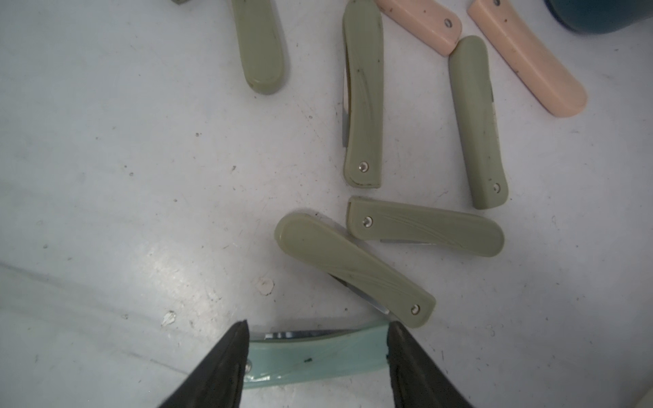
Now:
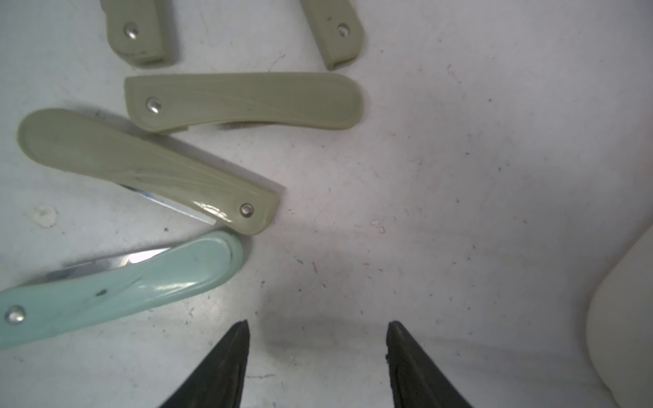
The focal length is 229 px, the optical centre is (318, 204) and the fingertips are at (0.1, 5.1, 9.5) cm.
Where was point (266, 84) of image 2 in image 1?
[441, 218]
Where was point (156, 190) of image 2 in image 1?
[359, 286]
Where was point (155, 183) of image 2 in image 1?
[360, 280]
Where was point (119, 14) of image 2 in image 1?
[357, 155]
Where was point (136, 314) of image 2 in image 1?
[327, 379]
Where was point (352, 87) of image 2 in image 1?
[497, 229]
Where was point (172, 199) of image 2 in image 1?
[369, 295]
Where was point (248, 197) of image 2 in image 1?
[418, 300]
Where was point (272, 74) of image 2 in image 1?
[448, 212]
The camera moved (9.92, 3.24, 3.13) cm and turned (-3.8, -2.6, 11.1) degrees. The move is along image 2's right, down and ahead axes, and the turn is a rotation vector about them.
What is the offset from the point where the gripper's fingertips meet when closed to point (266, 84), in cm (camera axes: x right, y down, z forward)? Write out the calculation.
Same point in image 1: (441, 218)
Lens distortion: small
With the camera's turn undone = (441, 218) rotated by (3.8, 2.6, -11.1) degrees = (454, 177)
Parallax in x = 454 - 266 = 188 px
Pixels from centre = 454 - 318 = 136 px
Depth = (focal length * move right - pixels from centre * move ahead) / parallax = (229 * 9.92 - 136 * 3.13) / 188 = (2271.68 - 425.68) / 188 = 1846 / 188 = 9.8 cm
Right of the camera: about -2.2 cm
Down from the camera: about -4.8 cm
Offset = (right, down, depth) - fingertips = (-2.2, -4.8, 9.8) - (0.1, 5.1, 9.5) = (-2.3, -9.9, 0.3) cm
Between the fingers? no
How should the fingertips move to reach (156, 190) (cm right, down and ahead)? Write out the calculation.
Same point in image 1: (359, 286)
Lens distortion: small
With the camera's turn undone = (359, 286) rotated by (3.8, 2.6, -11.1) degrees = (382, 260)
Parallax in x = 382 - 156 = 226 px
Pixels from centre = 382 - 318 = 64 px
Depth = (focal length * move right - pixels from centre * move ahead) / parallax = (229 * 9.92 - 64 * 3.13) / 226 = (2271.68 - 200.32) / 226 = 2071.36 / 226 = 9.2 cm
Right of the camera = (x - centre x) * depth / focal length = (156 - 318) * 9.2 / 229 = -6.5 cm
Down from the camera = (y - centre y) * depth / focal length = (190 - 204) * 9.2 / 229 = -0.6 cm
Offset = (right, down, depth) - fingertips = (-6.5, -0.6, 9.2) - (0.1, 5.1, 9.5) = (-6.6, -5.7, -0.3) cm
Between the fingers? no
